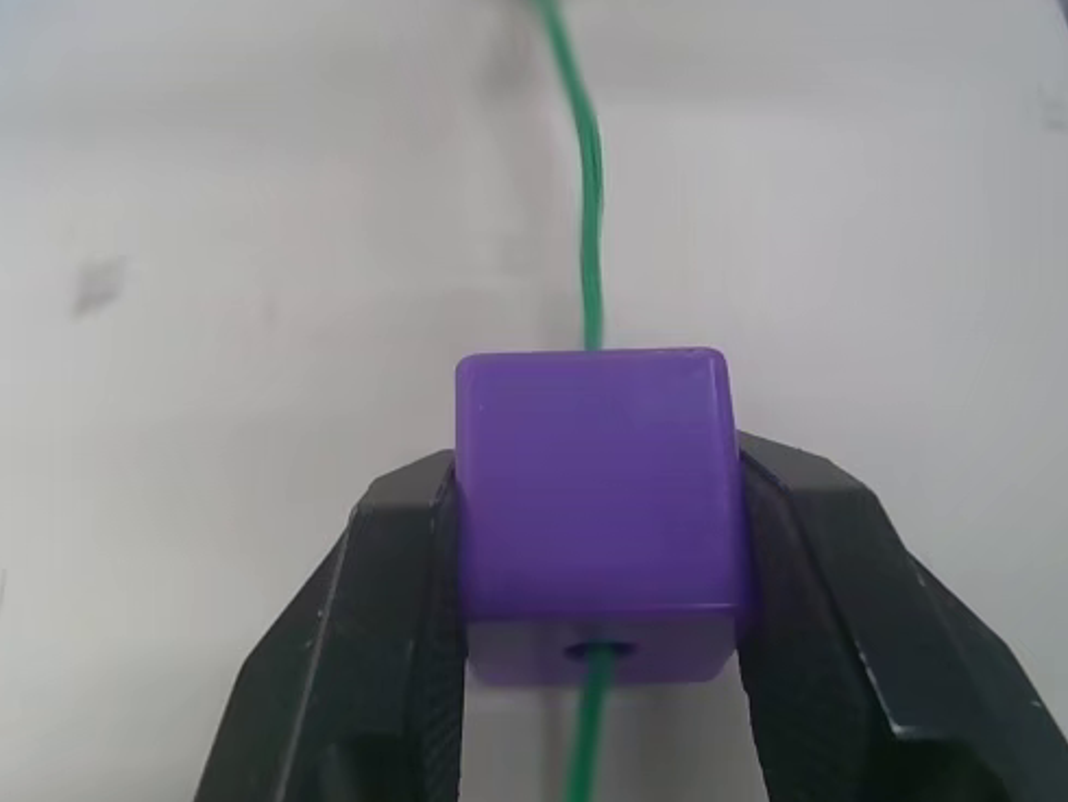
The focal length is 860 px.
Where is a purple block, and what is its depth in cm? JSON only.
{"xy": [598, 476], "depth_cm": 8.3}
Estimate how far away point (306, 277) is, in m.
0.125
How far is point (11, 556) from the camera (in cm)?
10.6
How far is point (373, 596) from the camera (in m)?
0.069
